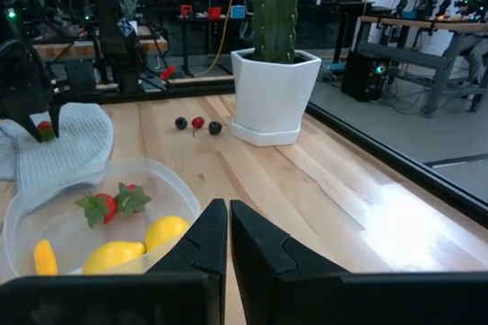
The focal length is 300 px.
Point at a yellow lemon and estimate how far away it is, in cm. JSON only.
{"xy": [116, 253], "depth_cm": 22.0}
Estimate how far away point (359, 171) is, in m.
0.403
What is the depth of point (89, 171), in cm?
39.2
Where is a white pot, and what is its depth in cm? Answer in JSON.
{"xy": [275, 85], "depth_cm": 42.2}
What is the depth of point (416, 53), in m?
2.769
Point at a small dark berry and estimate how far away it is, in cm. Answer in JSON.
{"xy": [181, 121], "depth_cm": 53.8}
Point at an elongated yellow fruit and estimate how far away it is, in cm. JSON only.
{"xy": [46, 263], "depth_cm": 25.1}
